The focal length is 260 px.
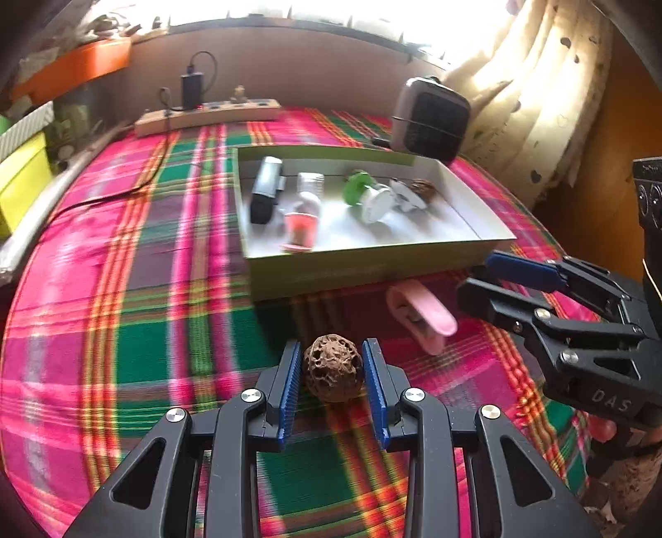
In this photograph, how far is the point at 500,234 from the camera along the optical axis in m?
0.215

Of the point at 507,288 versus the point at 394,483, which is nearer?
the point at 394,483

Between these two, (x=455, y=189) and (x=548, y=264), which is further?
(x=455, y=189)

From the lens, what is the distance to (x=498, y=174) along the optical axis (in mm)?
653

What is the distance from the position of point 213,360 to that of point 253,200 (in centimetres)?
10.9

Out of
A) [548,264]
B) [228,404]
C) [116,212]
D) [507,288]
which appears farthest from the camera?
[507,288]

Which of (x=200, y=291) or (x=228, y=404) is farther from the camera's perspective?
(x=200, y=291)

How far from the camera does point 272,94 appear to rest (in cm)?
45.7

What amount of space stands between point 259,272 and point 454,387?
13.2 cm

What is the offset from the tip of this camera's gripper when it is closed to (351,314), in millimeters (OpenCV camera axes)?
(13, -15, 24)

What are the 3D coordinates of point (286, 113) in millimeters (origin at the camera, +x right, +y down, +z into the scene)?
(-85, -323, 410)

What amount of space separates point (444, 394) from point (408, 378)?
26 millimetres

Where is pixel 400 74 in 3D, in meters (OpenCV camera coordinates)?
(0.175, -0.521, 0.469)

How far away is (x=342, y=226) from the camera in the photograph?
7.97 inches

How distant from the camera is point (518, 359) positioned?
155 millimetres

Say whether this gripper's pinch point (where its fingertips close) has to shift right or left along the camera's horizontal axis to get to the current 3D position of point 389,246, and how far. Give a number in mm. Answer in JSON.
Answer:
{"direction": "right", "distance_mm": 34}

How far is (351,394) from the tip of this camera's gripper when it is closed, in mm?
29

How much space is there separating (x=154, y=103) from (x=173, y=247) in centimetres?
52.0

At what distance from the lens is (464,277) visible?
19.9 cm

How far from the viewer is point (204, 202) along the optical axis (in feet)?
0.637

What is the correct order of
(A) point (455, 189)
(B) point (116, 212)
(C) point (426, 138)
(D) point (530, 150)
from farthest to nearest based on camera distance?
(D) point (530, 150)
(C) point (426, 138)
(A) point (455, 189)
(B) point (116, 212)

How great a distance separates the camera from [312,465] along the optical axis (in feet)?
0.317

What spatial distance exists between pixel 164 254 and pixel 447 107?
386 millimetres

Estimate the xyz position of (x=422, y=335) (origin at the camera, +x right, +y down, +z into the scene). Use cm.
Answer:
(5.5, 3.2, 14.5)

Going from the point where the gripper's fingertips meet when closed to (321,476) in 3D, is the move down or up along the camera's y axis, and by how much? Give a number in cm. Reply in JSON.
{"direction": "down", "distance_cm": 5.6}

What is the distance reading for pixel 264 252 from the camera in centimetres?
16.8

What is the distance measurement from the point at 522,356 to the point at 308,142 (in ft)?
1.145
